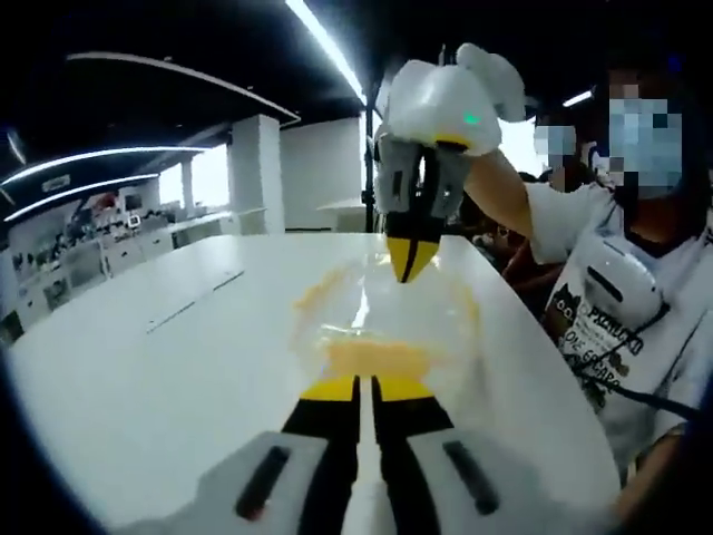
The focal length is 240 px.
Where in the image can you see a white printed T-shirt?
(624, 323)

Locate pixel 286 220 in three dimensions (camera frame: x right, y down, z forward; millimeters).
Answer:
(-1726, -1048, 5125)

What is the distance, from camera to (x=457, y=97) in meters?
0.097

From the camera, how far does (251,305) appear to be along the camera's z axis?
348mm

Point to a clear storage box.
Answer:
[379,329]

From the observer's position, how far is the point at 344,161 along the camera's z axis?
4.553 meters

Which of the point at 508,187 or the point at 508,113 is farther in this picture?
the point at 508,187

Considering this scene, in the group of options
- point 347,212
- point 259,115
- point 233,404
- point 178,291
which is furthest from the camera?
point 259,115

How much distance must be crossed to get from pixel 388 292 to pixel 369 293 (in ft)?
0.103

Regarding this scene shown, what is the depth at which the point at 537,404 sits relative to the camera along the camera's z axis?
5.40 inches

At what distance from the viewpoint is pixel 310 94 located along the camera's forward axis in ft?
10.695

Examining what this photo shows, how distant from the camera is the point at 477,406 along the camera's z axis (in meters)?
0.155

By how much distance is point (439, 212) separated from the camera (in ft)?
0.615

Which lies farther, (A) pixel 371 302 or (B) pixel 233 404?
(A) pixel 371 302

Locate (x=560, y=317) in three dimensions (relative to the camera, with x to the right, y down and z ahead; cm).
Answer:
(28.6, 7.4, 24.2)

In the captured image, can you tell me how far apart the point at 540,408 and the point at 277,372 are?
0.253 meters

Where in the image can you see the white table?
[167, 368]

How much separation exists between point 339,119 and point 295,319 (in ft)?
16.813

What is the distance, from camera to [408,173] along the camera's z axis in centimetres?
17.6

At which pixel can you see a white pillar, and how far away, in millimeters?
(256, 173), 3844 millimeters

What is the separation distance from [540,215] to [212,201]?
19.517 feet
